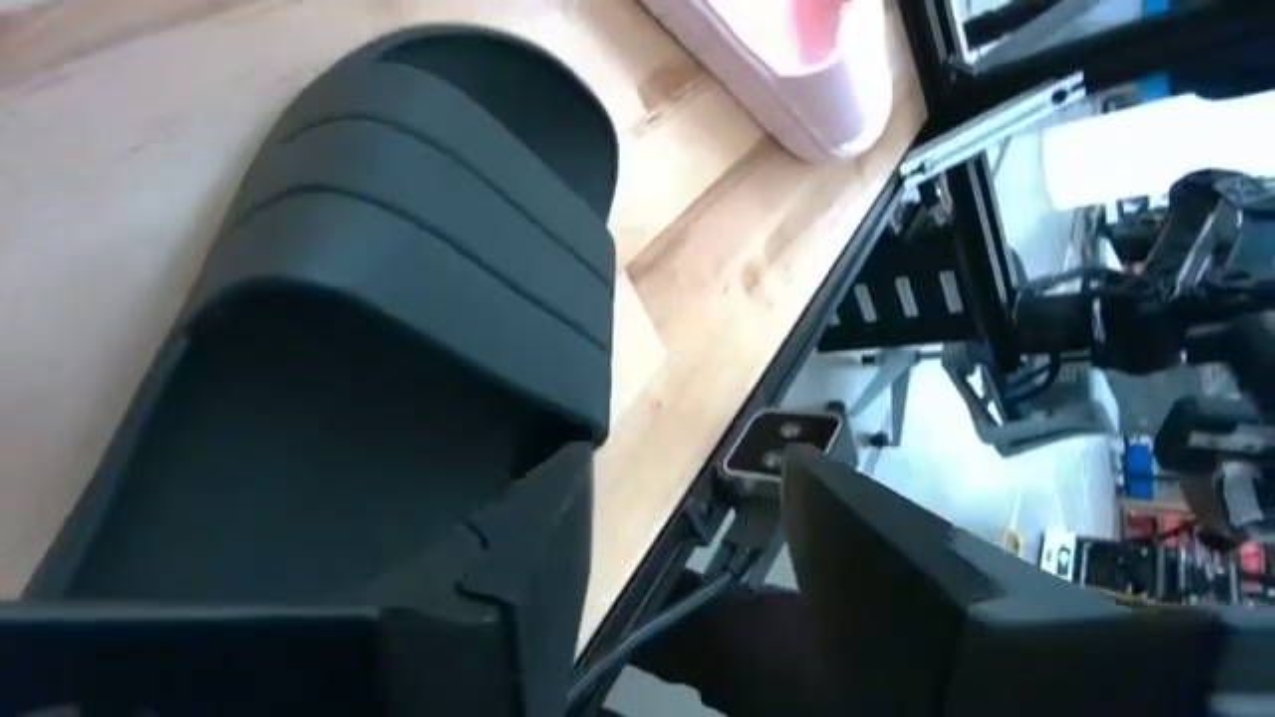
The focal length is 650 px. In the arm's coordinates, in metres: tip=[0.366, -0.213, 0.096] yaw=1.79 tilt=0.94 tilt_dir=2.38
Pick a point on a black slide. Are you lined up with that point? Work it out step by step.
Black slide: pixel (379, 375)
Spot straight below the gripper: (400, 463)
Offset right in the picture ≈ -0.009 m
Offset up in the picture ≈ 0.023 m
Picture right, in the arm's axes = (cos(yaw), sin(yaw)) = (cos(1.79), sin(1.79)) = (-0.217, 0.976)
Picture up, in the arm's axes = (-sin(yaw), cos(yaw)) = (-0.976, -0.217)
Move = offset right × picture right + offset up × picture up = -0.009 × (-0.217, 0.976) + 0.023 × (-0.976, -0.217) = (-0.020, -0.014) m
Target = tip + move = (0.366, -0.213) + (-0.020, -0.014) = (0.346, -0.227) m
Length of the move = √((-0.020)² + (-0.014)²) = 0.024 m
Lined up (within 0.02 m)? 0.024 ≥ 0.02, so no
